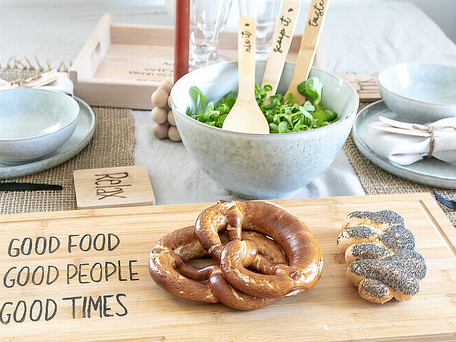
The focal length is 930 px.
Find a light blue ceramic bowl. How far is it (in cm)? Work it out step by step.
Location: (263, 150)
Edge pixels: (177, 127), (343, 143)
Size in the image = √((343 - 177)² + (143 - 127)²) = 167 px
Actual size ≈ 20.2 cm
Distance from the camera = focal length · actual size / size in the image = 930 · 20.2 / 167 = 112.5 cm
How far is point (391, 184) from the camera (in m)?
1.264
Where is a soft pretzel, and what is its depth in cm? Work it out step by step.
Location: (239, 256)
Edge pixels: (149, 263), (318, 250)
Size in the image = √((318 - 149)² + (263 - 250)²) = 169 px
Actual size ≈ 18.2 cm
Distance from the camera = focal length · actual size / size in the image = 930 · 18.2 / 169 = 100.2 cm
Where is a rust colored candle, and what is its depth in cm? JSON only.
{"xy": [182, 5], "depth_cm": 125.7}
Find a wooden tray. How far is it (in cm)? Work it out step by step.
Location: (138, 64)
Edge pixels: (69, 73), (321, 38)
Size in the image = √((321 - 69)² + (73 - 38)²) = 254 px
Actual size ≈ 42.2 cm
Distance from the camera = focal length · actual size / size in the image = 930 · 42.2 / 254 = 154.5 cm
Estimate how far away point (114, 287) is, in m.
1.005
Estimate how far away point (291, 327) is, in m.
0.960
